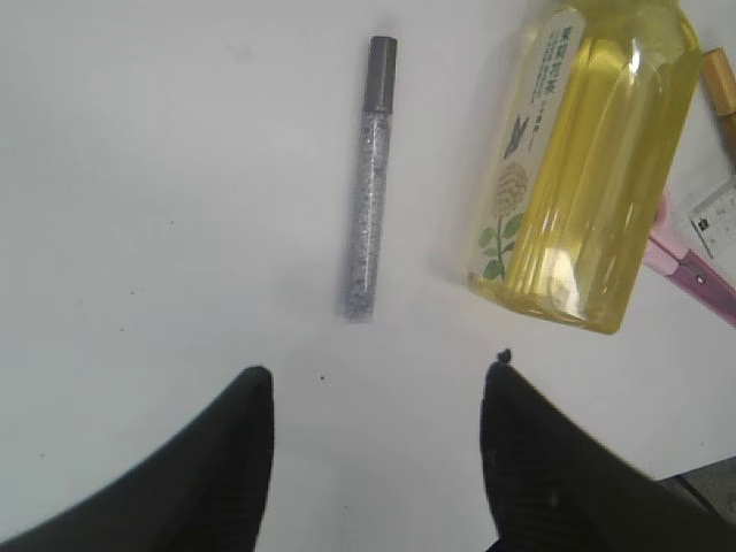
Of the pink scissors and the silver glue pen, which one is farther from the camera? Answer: the pink scissors
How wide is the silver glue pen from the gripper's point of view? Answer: 1.3 cm
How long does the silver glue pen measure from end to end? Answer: 12.8 cm
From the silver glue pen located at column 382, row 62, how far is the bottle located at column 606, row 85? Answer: 9.2 cm
